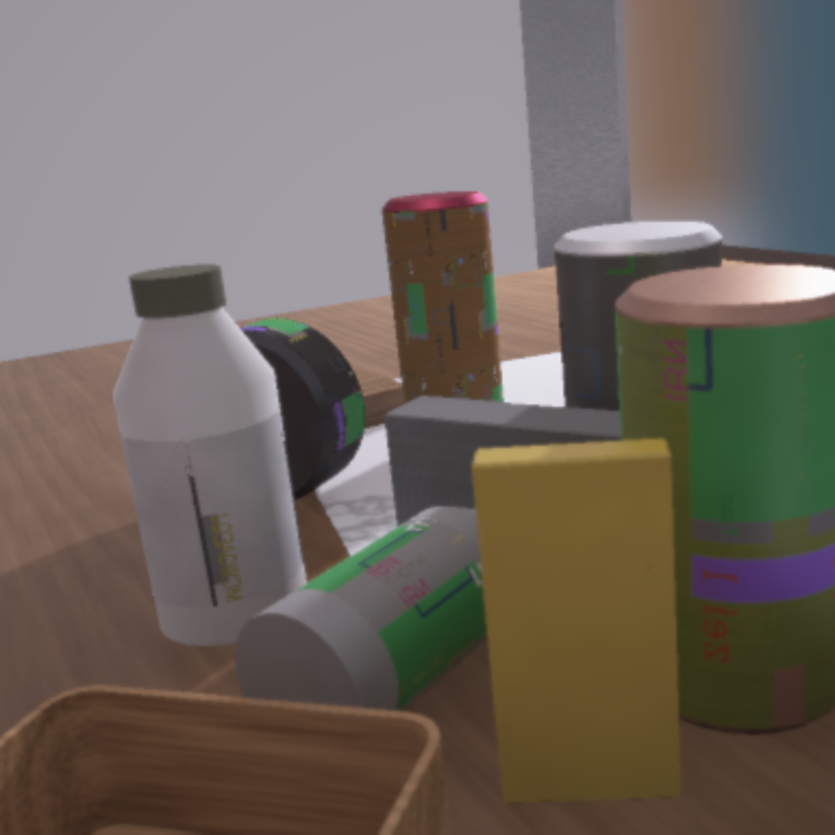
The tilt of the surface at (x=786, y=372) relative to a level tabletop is 90°.
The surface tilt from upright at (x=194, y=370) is 30°.
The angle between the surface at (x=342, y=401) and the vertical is 10°.
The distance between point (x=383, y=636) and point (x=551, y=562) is 2.5 inches.
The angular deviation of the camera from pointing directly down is 73°.
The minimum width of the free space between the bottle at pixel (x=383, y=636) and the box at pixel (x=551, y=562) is 1.2 inches.
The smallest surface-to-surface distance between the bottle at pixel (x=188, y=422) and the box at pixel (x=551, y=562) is 4.8 inches.
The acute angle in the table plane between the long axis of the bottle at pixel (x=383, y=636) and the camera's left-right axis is 53°.
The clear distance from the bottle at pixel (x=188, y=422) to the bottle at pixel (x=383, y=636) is 1.6 inches.
